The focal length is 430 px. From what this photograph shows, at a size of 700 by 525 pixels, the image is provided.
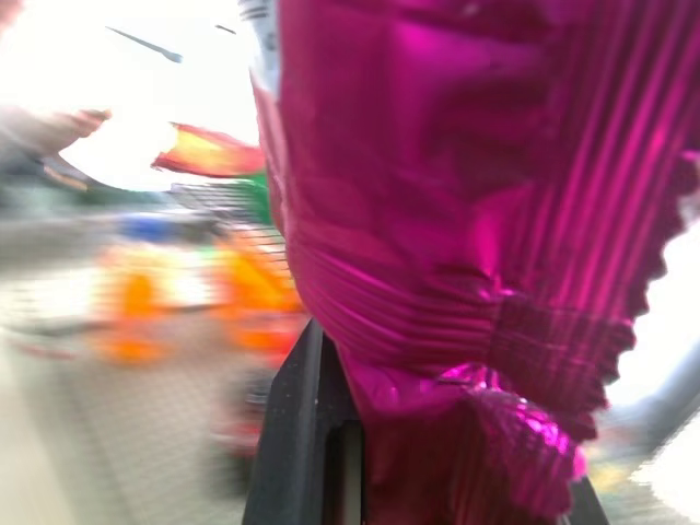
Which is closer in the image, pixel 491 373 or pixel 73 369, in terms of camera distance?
pixel 491 373

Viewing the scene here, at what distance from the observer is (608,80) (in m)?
0.049

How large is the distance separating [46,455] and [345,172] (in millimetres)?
391

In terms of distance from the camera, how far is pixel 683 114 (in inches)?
2.00

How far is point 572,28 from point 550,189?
1.9cm

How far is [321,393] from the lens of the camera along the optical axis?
65 millimetres

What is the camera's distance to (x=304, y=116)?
6.1 centimetres

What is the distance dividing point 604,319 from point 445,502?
36 millimetres

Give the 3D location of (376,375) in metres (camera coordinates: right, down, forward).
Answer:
(0.004, 0.017, 0.065)

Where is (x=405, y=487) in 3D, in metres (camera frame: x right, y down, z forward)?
(0.009, 0.034, 0.064)

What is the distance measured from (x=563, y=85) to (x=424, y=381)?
0.142 feet

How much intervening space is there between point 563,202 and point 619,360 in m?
0.026

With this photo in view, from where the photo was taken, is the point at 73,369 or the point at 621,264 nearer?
the point at 621,264

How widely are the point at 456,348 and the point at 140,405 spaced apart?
42.0cm

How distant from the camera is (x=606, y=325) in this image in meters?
0.061

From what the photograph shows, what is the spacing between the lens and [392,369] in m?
0.065

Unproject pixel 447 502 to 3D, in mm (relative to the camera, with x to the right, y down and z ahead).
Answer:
(15, 37, 65)

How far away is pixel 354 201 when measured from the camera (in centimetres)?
6.2

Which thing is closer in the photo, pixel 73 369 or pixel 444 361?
pixel 444 361

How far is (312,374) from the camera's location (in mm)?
68

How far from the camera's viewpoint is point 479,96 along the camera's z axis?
5.2cm
